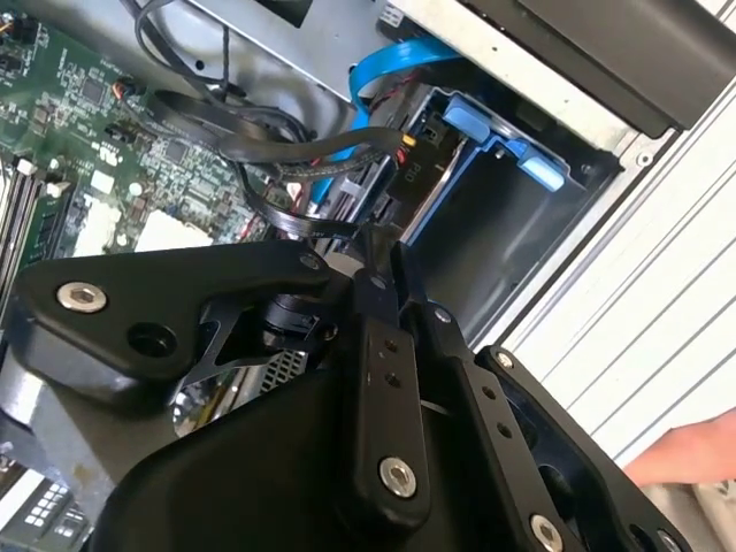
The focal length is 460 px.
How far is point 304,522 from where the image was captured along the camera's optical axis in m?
0.062

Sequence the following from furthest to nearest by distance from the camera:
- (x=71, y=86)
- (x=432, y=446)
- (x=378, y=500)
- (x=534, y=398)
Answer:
1. (x=71, y=86)
2. (x=534, y=398)
3. (x=432, y=446)
4. (x=378, y=500)

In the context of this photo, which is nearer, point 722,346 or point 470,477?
point 470,477

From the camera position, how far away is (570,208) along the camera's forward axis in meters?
0.172

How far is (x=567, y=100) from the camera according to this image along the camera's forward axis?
142mm

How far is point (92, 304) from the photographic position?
71 mm

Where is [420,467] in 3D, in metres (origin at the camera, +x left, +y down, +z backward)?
(-0.008, 0.029, -0.069)

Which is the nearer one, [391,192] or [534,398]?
[534,398]

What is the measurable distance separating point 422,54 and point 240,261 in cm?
9.1

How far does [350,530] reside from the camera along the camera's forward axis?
0.062 metres

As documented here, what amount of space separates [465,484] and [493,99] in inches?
4.99

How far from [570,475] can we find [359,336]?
5.2cm

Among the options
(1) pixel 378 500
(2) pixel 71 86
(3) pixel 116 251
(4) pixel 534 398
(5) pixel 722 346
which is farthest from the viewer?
(5) pixel 722 346

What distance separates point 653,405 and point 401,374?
0.402 metres

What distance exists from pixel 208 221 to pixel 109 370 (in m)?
0.270

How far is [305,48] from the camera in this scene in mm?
202

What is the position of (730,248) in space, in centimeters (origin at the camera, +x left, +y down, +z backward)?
(-26.6, -1.8, -32.9)

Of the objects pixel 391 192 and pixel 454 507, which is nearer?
pixel 454 507

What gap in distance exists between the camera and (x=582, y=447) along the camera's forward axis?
9.5cm

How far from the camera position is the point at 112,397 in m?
0.067

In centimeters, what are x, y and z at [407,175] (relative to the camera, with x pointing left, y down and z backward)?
(-1.6, -3.7, -17.2)

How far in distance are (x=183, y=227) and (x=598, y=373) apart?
34.8 centimetres

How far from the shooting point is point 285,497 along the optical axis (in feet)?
0.209
